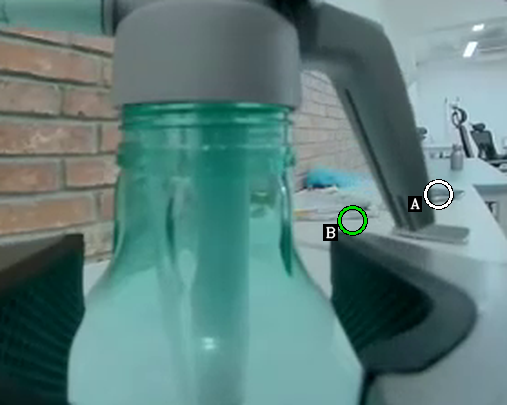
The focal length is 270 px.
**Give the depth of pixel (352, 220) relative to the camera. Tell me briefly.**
It's about 70.3 centimetres away.

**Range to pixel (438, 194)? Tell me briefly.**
84.5 centimetres.

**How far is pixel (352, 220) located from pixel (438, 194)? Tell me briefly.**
Roughly 38.4 centimetres in a straight line.

